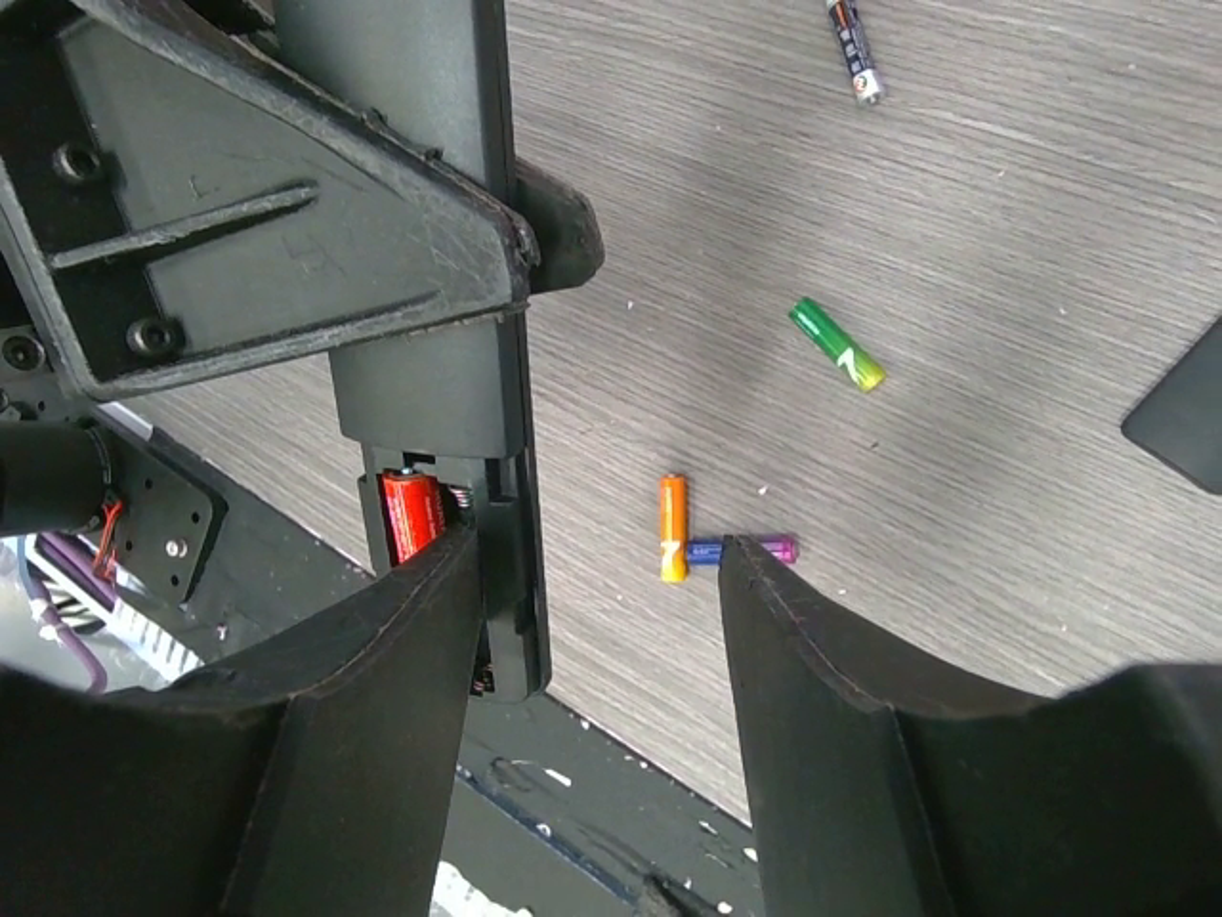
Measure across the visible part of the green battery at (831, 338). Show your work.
True span: about 4.2 cm
Edge pixels: (796, 303), (877, 384)
Apparent span = sqrt((877 - 796)^2 + (384 - 303)^2) = 115 px
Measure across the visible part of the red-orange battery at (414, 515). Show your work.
True span: about 1.1 cm
Edge pixels: (387, 519), (442, 512)
Apparent span = sqrt((442 - 387)^2 + (519 - 512)^2) = 55 px
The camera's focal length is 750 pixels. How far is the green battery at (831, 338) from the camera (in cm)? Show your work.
Distance from the camera = focal length * true span / apparent span = 750 * 4.2 / 115 = 27.4 cm
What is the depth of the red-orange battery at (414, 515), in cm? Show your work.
Distance from the camera = focal length * true span / apparent span = 750 * 1.1 / 55 = 15.0 cm
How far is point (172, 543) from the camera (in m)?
0.40
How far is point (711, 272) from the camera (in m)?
0.30
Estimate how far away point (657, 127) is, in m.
0.31
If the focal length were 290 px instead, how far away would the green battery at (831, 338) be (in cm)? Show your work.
Distance from the camera = focal length * true span / apparent span = 290 * 4.2 / 115 = 10.6 cm
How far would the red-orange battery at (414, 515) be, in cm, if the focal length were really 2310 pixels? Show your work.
Distance from the camera = focal length * true span / apparent span = 2310 * 1.1 / 55 = 46.2 cm
